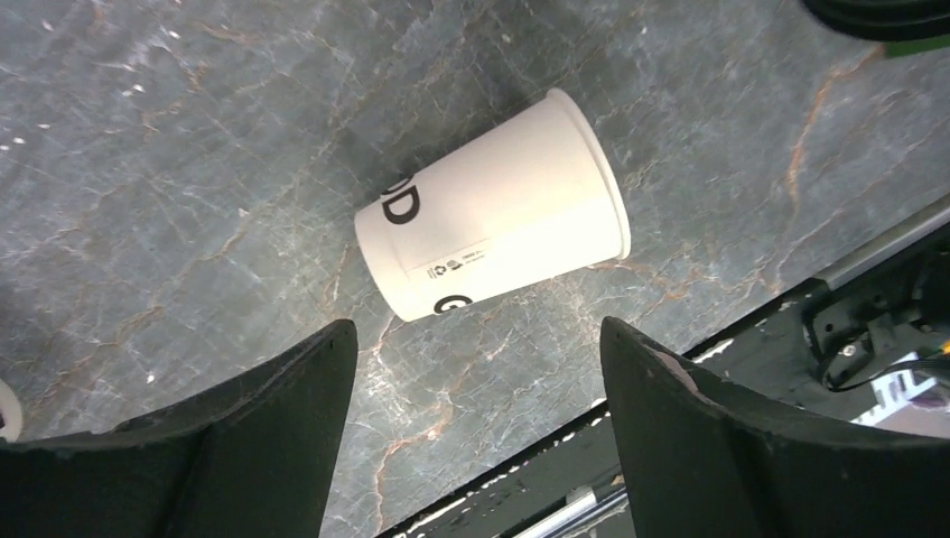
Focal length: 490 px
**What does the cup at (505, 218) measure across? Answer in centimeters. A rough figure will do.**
About 7 cm.

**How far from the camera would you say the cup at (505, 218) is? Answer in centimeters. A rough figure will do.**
About 21 cm.

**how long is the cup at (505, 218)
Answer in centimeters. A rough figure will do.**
About 11 cm.

